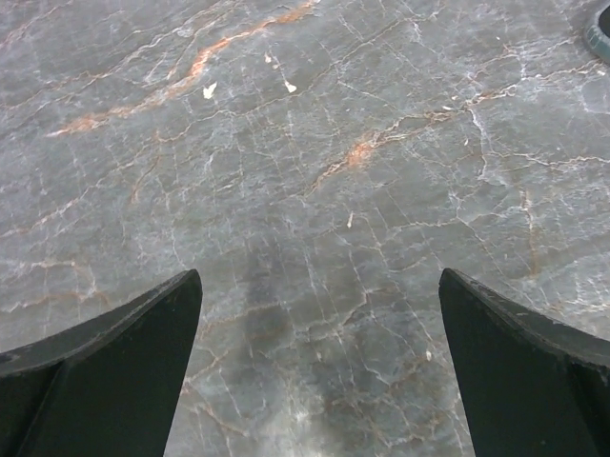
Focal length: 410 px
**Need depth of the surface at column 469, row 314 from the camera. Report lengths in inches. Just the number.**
4.6

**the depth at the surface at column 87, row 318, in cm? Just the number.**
21.4

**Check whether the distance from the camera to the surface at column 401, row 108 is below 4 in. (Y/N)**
N.

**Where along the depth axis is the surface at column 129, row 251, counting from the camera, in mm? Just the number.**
220

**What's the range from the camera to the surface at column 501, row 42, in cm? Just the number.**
21.5

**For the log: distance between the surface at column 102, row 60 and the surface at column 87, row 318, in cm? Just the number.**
15.7

